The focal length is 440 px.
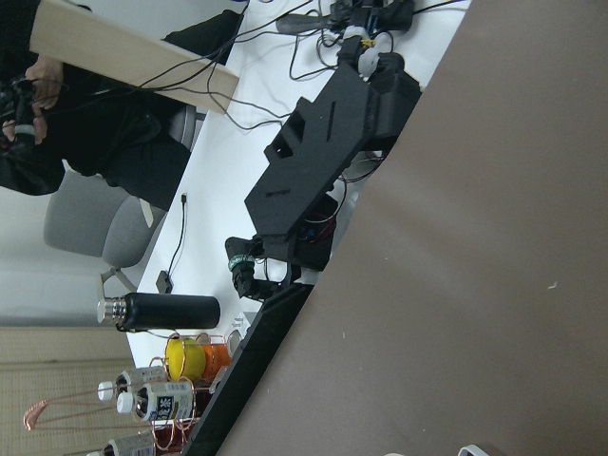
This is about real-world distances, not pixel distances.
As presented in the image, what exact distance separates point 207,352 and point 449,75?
0.621m

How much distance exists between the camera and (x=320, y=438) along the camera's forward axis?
515 millimetres

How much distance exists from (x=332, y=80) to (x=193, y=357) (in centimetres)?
52.7

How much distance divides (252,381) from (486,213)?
0.402m

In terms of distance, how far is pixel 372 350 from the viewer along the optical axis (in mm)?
475

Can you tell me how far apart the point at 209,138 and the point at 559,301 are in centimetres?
90.6

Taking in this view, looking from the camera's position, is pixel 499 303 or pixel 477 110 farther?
pixel 477 110

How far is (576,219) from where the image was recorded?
34.1 centimetres

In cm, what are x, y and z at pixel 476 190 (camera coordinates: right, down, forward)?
(15.9, -3.7, 40.8)

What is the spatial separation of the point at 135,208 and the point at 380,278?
5.443ft

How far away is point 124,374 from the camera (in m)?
0.796

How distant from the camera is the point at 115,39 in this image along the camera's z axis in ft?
2.793

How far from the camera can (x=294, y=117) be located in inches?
23.99

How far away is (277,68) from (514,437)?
2.527ft

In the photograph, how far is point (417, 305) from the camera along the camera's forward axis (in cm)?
44.0

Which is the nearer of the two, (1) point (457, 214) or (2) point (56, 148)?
(1) point (457, 214)

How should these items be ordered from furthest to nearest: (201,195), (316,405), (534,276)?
(201,195) → (316,405) → (534,276)

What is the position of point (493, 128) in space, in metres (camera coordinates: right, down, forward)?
(0.172, -0.093, 0.403)

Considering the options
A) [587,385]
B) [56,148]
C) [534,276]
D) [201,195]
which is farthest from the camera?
[56,148]

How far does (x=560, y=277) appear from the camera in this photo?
343 millimetres

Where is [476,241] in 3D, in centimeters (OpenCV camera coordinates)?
(15.6, 1.0, 40.1)

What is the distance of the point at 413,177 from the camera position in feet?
1.523

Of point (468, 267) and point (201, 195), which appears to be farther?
point (201, 195)
